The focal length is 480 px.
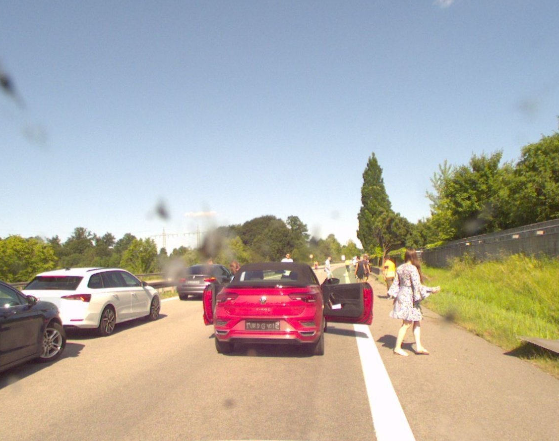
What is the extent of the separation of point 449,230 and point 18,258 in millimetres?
39567

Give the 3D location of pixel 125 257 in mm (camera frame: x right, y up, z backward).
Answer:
(-25115, -5919, -74795)

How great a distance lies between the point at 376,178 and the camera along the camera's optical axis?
65.1 meters

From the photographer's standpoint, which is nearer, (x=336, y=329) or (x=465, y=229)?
(x=336, y=329)

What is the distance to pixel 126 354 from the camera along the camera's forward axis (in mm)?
7712

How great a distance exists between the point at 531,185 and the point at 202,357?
17.7m

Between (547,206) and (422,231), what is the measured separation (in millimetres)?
30068

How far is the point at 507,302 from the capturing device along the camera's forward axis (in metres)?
15.7

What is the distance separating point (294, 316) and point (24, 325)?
3948 millimetres

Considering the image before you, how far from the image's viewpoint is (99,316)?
9561 millimetres

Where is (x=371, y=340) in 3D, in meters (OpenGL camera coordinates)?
(1.66, -2.24, -9.05)

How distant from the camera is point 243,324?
7314 millimetres

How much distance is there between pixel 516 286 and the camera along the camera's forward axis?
17348mm

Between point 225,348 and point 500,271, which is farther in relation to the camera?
point 500,271

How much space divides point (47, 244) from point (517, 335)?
154 ft

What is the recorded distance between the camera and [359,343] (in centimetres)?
869

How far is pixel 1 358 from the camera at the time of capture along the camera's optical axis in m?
5.80

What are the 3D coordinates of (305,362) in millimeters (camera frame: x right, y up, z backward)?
(345, -2091, -7070)

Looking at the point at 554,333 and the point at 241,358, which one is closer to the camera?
the point at 241,358

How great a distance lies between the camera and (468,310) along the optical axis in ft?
40.8

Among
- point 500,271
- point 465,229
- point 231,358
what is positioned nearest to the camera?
point 231,358

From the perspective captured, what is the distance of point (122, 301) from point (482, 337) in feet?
24.7

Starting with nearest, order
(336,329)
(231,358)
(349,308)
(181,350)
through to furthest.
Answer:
(231,358) → (181,350) → (349,308) → (336,329)
